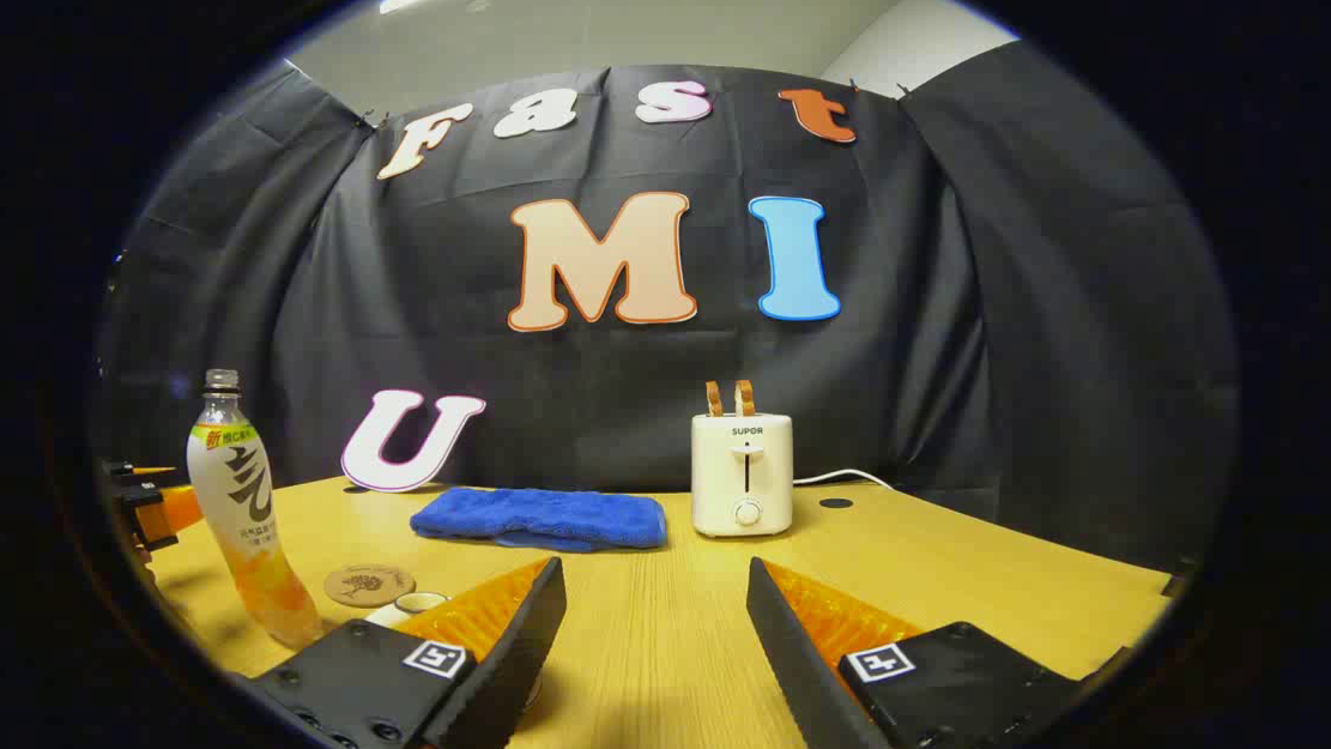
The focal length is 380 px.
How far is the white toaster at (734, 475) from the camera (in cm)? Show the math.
Physical size ~ 12.4 cm
Edge pixels: (691, 475), (792, 475)
Size in pixels = 792 - 691 = 101 px
Depth = focal length * physical size / size in pixels = 380 * 12.4 / 101 = 46.7 cm
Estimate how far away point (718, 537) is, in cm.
45.8
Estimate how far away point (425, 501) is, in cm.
57.2
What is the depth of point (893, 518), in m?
0.464
